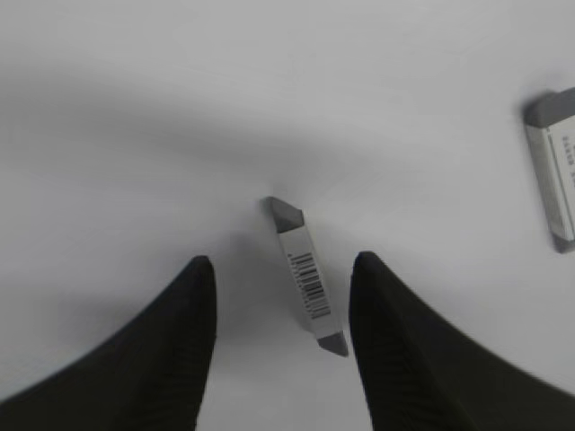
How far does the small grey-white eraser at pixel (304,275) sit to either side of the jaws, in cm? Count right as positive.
0.7

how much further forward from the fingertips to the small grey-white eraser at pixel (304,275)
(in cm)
2.6

